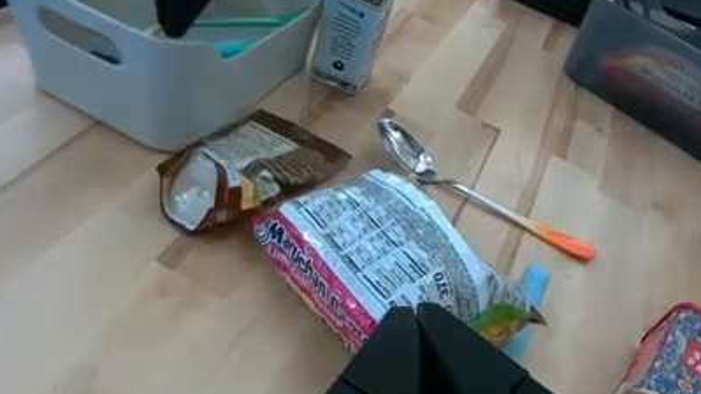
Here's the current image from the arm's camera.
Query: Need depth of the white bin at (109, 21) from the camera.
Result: 29.9 centimetres
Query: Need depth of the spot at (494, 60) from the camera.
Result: 55.2 centimetres
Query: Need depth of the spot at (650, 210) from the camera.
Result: 43.7 centimetres
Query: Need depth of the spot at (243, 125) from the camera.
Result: 38.3 centimetres
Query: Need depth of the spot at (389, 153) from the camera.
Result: 40.5 centimetres
